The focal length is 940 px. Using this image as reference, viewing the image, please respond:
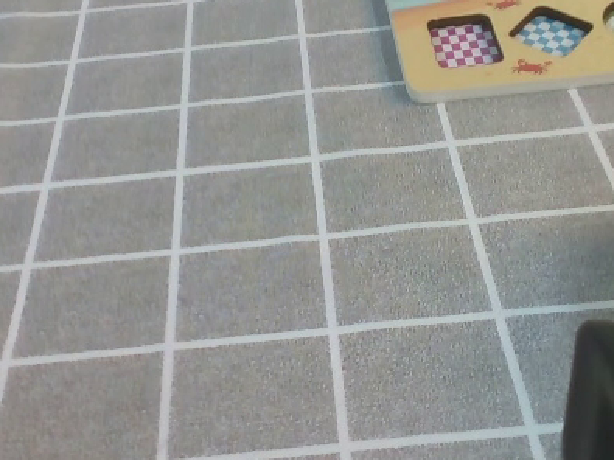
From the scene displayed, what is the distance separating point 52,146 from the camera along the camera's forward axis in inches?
14.56

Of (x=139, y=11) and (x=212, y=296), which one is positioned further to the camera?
(x=139, y=11)

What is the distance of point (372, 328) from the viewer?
0.28 meters

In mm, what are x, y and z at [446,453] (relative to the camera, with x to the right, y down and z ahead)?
(36, 58, 250)

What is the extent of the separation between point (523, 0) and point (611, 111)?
74 mm

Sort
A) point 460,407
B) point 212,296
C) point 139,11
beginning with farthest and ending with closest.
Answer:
point 139,11 → point 212,296 → point 460,407

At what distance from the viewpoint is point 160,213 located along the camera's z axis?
1.092 feet

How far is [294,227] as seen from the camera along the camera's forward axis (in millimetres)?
320

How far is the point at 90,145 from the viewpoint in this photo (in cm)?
36.8

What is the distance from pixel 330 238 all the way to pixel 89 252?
8.3 cm

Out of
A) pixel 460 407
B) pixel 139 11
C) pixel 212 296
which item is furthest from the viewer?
pixel 139 11

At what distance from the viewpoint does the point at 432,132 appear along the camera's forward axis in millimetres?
348

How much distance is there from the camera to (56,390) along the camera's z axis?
28.1 centimetres

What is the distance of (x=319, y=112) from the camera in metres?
0.36

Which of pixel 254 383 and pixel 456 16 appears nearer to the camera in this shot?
pixel 254 383

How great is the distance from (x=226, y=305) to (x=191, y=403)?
0.04 metres

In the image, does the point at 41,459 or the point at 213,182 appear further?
the point at 213,182

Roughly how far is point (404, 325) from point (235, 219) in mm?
76

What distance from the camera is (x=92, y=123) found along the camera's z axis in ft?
1.24

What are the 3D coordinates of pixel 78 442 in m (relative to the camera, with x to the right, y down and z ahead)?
(-0.064, 0.059, 0.267)

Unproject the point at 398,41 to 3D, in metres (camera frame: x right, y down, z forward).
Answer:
(0.037, -0.077, 0.382)

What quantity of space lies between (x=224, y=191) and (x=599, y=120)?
0.449 feet

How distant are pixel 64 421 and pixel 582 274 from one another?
0.520 ft
